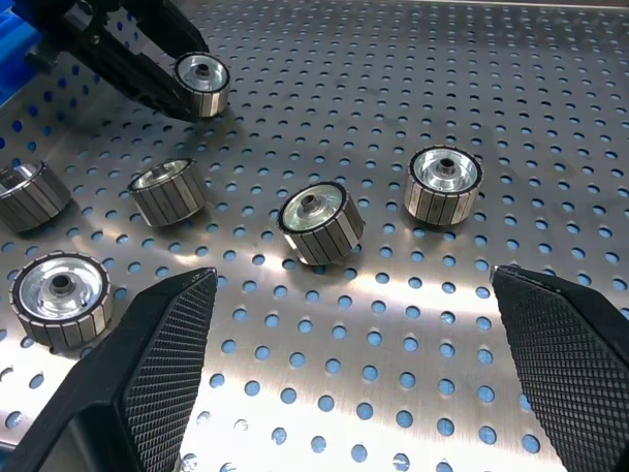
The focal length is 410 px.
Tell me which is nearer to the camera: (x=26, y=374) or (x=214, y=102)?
(x=26, y=374)

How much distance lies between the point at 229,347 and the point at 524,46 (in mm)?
341

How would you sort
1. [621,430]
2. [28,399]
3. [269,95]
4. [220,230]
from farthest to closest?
[269,95], [220,230], [28,399], [621,430]

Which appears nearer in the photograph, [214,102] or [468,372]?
[468,372]

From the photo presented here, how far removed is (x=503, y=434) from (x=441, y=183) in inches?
4.66

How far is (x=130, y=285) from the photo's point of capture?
214 mm

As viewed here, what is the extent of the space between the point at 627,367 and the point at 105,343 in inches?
3.21

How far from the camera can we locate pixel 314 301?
20.3 centimetres

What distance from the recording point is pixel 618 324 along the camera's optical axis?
0.231 feet

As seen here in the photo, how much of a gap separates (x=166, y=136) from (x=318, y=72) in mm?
132

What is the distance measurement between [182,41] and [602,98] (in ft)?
1.030

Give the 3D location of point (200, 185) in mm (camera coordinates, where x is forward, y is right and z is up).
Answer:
(226, -63, 28)

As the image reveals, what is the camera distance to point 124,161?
10.89 inches

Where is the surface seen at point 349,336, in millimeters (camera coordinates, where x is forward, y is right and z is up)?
(191, 16, -47)

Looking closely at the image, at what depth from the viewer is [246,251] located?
224 millimetres

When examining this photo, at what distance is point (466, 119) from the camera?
0.287m

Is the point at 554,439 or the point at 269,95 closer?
the point at 554,439

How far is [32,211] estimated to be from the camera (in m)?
0.226

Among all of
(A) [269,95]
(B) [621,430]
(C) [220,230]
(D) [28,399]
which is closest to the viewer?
(B) [621,430]

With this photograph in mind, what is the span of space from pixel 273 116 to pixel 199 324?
0.767 ft

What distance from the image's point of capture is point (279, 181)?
257mm

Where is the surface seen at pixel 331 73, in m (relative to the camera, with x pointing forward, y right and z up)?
(0.330, 0.013, 0.131)

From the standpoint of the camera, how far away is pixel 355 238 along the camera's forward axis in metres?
0.202
